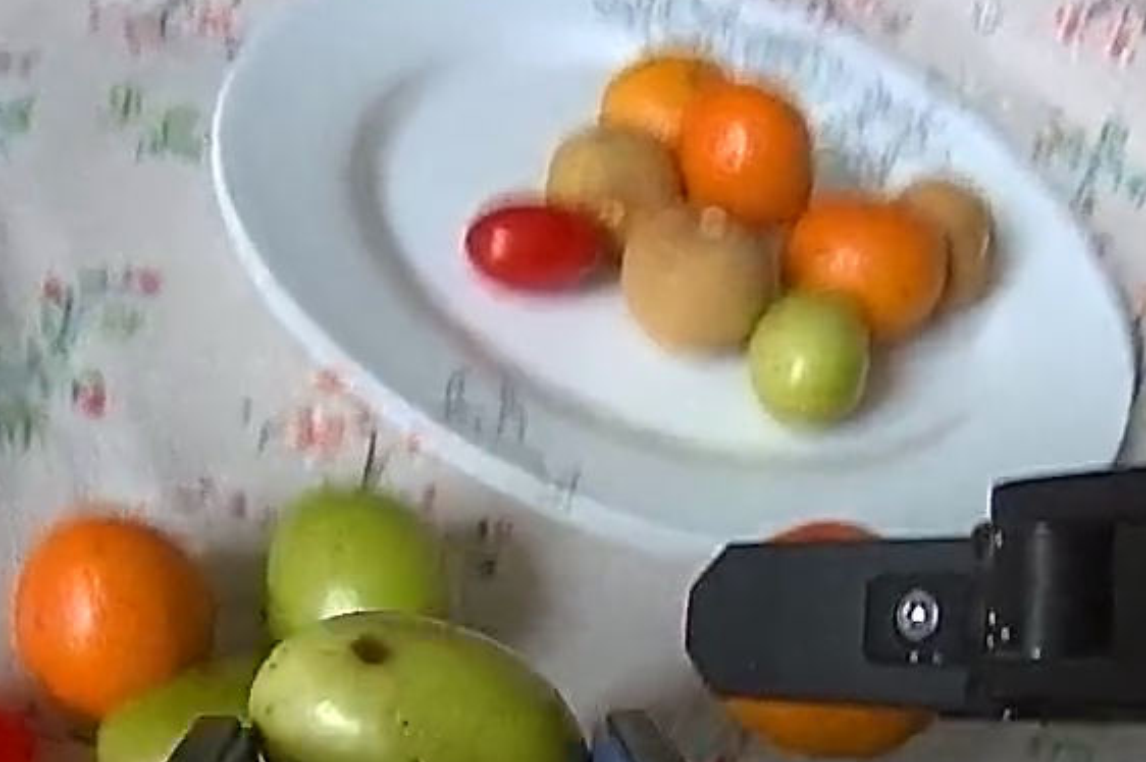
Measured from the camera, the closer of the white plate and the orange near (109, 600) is the orange.
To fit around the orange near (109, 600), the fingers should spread 3 centimeters.
